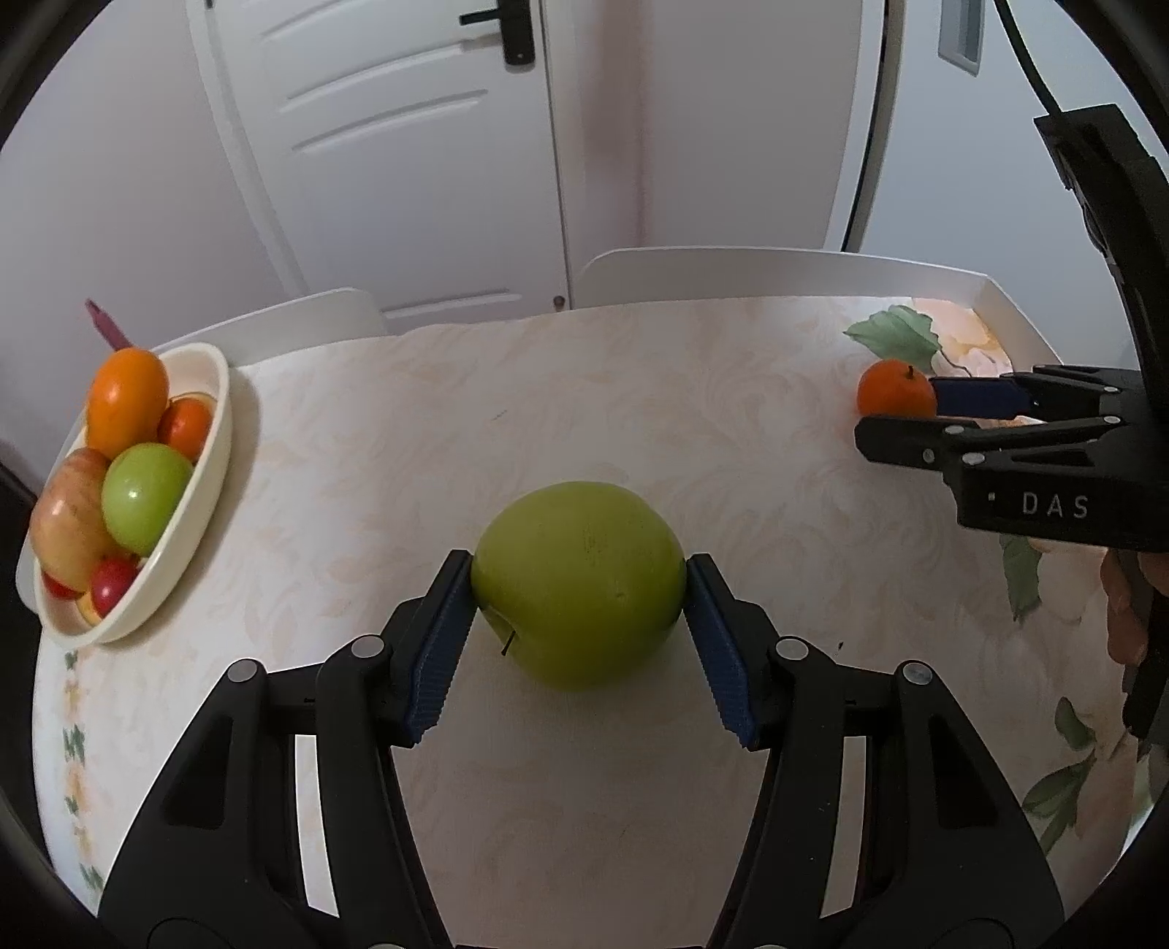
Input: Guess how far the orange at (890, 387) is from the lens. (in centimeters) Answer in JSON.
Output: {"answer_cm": 15.0}
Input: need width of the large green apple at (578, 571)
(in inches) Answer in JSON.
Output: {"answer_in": 1.9}
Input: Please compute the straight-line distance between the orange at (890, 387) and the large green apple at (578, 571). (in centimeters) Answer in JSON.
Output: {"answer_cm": 14.8}
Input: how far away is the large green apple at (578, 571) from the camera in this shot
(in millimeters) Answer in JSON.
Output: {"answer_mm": 91}
